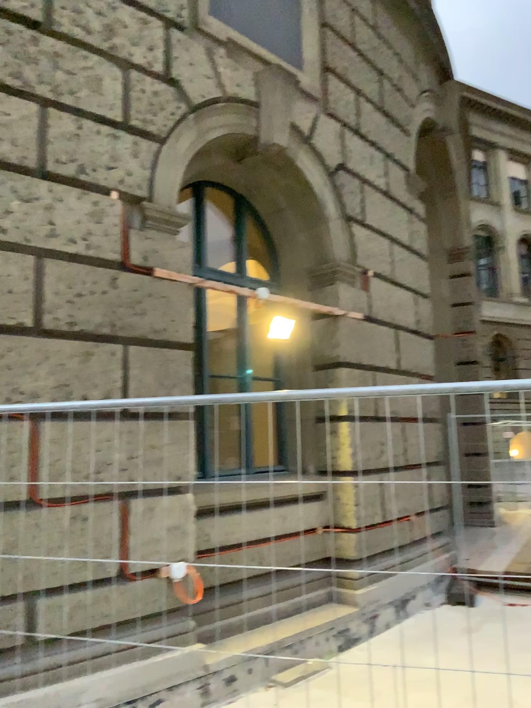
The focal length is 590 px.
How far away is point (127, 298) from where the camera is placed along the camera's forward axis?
3996 millimetres

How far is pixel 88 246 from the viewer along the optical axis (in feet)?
12.7

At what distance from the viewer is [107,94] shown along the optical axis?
4.14 metres

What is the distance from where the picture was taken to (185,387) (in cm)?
432

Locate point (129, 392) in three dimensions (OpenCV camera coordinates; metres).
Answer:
(-0.89, 0.31, 3.90)

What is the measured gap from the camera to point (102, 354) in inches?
151

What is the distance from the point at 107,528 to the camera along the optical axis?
11.8 ft

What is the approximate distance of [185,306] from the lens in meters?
4.34

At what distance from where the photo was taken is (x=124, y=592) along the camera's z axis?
355cm

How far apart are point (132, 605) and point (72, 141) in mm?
3003

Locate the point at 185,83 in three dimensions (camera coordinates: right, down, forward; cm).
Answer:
(-62, -207, 463)

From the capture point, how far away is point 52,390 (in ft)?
11.7

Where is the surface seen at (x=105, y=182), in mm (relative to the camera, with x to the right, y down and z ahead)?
(-1095, -1126, 4047)

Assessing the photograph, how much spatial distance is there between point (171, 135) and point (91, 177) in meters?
0.81

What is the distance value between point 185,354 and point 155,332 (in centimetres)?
31

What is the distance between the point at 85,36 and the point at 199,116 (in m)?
1.00
